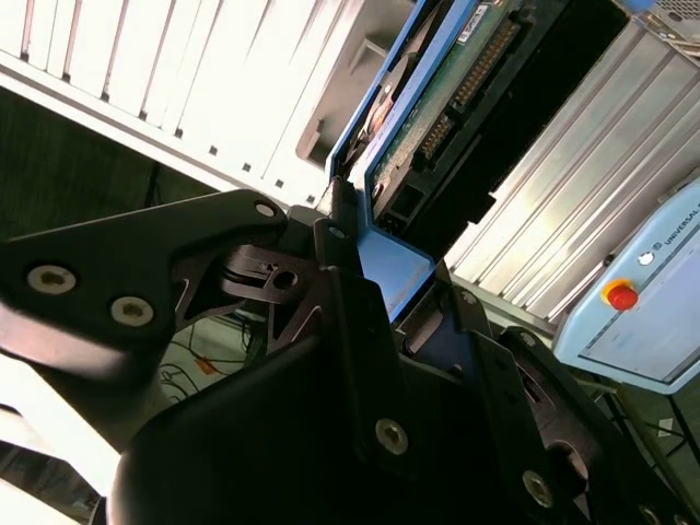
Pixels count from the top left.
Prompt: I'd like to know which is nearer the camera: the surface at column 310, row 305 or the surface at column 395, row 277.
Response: surface at column 310, row 305

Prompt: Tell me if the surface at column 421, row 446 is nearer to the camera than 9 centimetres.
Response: Yes

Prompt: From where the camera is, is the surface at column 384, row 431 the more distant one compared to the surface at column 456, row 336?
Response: No

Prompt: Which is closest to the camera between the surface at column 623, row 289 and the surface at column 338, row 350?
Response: surface at column 338, row 350

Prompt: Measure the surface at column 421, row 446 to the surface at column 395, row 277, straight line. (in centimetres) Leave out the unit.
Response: 7.5

